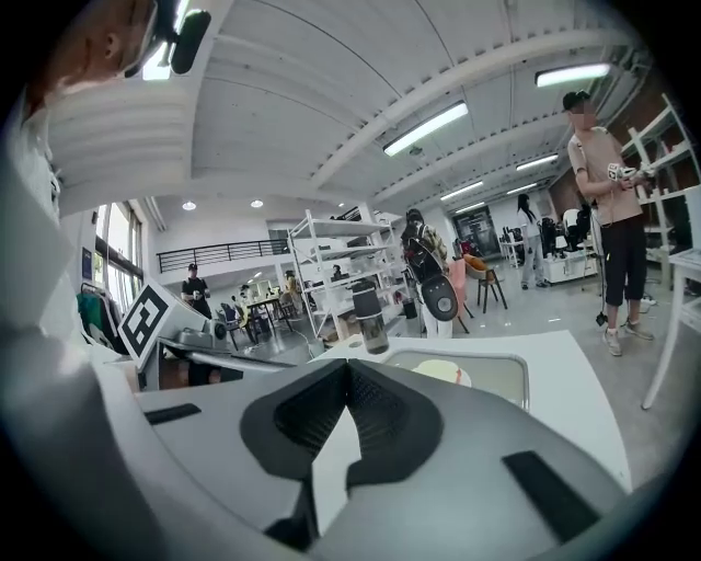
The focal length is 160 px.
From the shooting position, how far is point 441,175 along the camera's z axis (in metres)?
3.512

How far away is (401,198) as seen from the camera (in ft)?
14.953

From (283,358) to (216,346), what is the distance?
2.229 m

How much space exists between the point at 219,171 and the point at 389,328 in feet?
10.673

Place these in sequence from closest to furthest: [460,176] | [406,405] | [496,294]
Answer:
[406,405]
[496,294]
[460,176]

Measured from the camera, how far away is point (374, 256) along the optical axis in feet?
9.612

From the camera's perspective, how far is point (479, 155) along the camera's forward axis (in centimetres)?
266.4

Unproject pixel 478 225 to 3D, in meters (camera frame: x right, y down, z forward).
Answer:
(4.215, -1.711, 4.479)

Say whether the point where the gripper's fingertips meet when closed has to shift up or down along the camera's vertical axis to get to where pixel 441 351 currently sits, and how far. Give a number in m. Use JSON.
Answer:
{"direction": "down", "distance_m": 0.163}

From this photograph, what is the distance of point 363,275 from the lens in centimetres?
246.4

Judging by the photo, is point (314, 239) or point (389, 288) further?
point (389, 288)

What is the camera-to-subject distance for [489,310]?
2.016m

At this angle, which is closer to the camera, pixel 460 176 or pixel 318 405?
pixel 318 405

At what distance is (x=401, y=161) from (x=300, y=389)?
3804 millimetres

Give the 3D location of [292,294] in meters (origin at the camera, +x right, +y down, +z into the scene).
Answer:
(-1.753, 0.524, 4.971)

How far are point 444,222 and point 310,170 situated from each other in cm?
418.7

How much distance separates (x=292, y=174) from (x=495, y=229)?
587.5 centimetres

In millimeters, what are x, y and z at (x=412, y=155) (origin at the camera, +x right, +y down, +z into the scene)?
(936, -1819, 2039)

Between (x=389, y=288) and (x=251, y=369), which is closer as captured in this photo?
(x=251, y=369)

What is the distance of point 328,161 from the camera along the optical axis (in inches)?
92.40

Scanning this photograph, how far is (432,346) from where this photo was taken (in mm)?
464

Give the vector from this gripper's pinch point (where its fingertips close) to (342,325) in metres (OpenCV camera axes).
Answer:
(-0.086, 0.584, 2.003)

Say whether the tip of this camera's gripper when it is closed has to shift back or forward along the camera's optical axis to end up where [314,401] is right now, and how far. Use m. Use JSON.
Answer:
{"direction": "back", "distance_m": 0.032}

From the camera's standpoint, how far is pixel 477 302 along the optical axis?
2.457 m

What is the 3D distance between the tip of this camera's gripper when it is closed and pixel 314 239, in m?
2.005

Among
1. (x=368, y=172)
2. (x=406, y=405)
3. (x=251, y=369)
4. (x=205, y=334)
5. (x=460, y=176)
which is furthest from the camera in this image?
(x=460, y=176)

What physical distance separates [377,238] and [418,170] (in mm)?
1868
